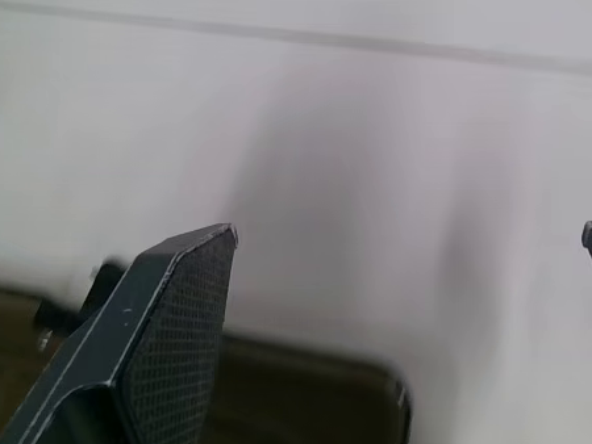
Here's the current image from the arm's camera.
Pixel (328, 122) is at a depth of 22.1 cm.
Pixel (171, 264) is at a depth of 7.6 cm.
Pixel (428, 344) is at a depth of 16.9 cm.
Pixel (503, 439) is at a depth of 15.0 cm.
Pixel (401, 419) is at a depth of 15.5 cm.
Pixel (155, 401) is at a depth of 6.7 cm.
